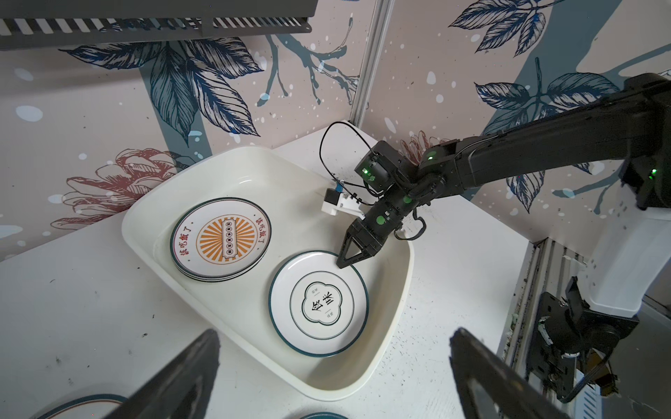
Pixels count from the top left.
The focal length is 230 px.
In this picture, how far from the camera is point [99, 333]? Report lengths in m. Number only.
0.352
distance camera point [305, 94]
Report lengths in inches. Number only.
28.2
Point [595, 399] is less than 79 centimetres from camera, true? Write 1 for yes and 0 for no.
1
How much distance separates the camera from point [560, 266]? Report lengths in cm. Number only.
62.0
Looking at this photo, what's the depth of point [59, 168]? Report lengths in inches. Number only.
15.6
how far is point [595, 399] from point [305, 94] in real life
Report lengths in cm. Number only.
89.0
